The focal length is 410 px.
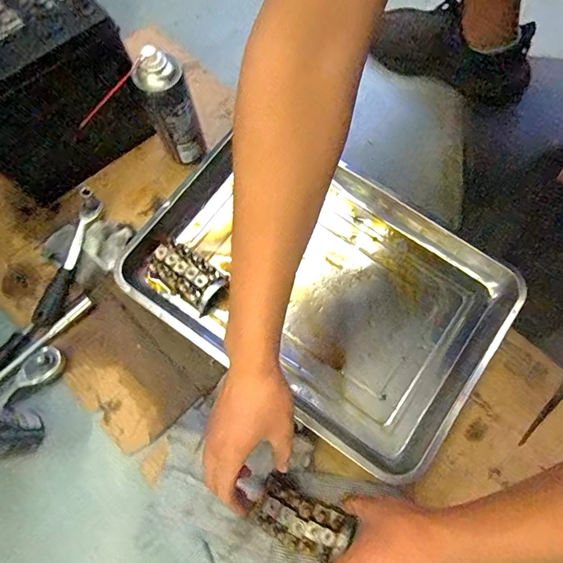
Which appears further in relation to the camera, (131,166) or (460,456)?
(131,166)

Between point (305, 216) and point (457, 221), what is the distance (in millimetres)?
425

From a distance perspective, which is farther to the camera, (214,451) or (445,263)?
(445,263)

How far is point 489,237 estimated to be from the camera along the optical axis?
2.110 feet

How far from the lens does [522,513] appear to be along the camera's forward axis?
1.021 feet

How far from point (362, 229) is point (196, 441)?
1.248 ft

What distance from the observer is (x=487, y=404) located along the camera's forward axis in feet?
1.746

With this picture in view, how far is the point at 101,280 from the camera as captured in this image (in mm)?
609

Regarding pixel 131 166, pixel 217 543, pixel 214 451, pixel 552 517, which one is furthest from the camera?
pixel 131 166

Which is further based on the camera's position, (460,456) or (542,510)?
(460,456)

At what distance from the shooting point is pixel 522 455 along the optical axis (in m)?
0.506

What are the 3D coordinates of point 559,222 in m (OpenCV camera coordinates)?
(0.412, -0.087, 0.591)

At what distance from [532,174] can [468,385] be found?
35.1cm

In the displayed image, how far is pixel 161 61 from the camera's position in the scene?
516mm

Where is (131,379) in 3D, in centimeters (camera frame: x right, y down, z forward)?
(-20.6, 13.6, 56.6)

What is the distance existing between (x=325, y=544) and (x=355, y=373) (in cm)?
21.0

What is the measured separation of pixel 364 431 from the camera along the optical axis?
51.7 centimetres

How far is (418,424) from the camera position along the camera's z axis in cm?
51.3

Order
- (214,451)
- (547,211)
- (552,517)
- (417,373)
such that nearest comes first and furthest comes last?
(552,517) → (214,451) → (417,373) → (547,211)

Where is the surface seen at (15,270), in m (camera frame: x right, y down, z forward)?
(-0.378, -0.014, 0.604)

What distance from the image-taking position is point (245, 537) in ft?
1.596

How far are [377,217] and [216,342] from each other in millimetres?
307

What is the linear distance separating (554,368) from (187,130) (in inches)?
23.98
